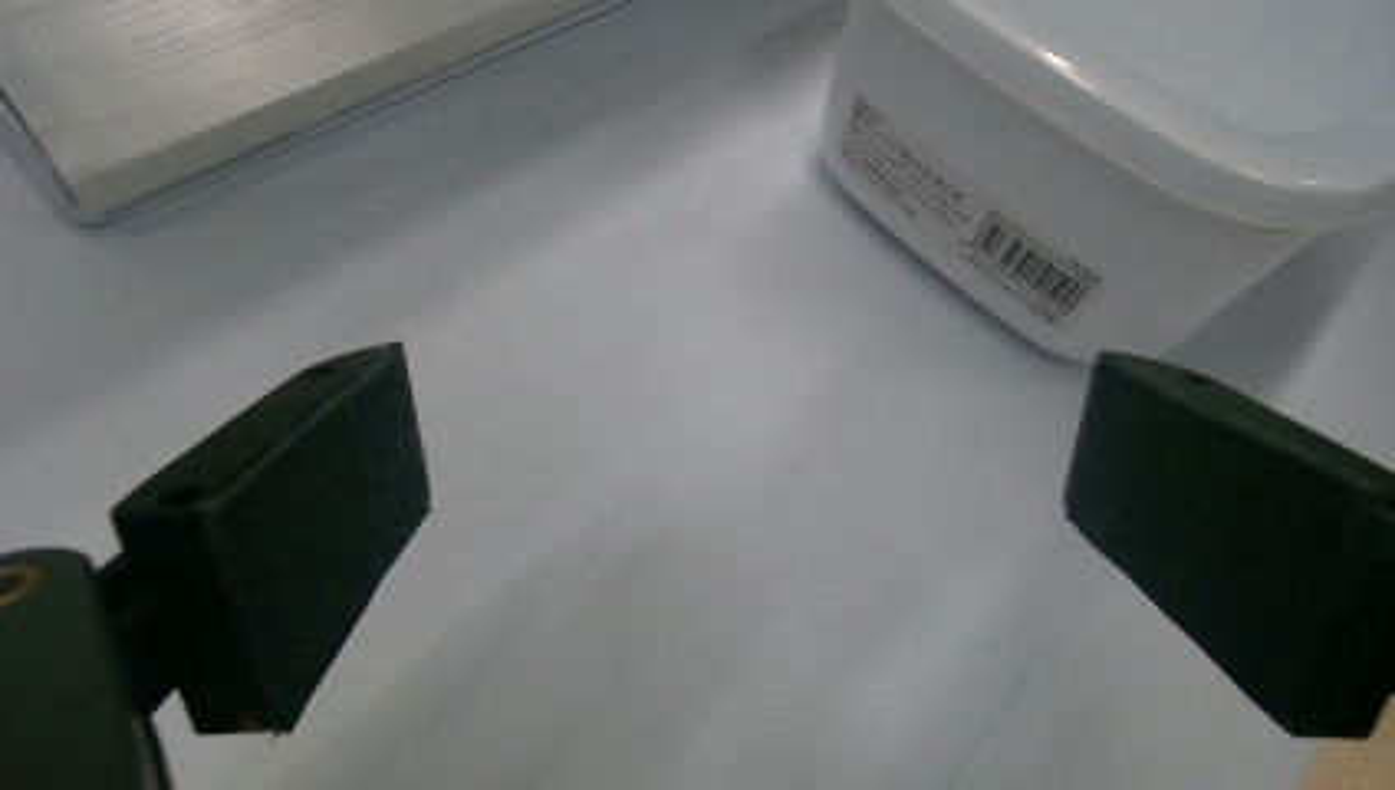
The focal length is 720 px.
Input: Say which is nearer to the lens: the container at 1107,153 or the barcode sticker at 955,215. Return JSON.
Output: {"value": "container"}
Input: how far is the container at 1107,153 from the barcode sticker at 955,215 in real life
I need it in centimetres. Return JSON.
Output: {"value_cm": 4.1}
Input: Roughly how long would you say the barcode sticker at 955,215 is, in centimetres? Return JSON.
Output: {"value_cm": 6.9}
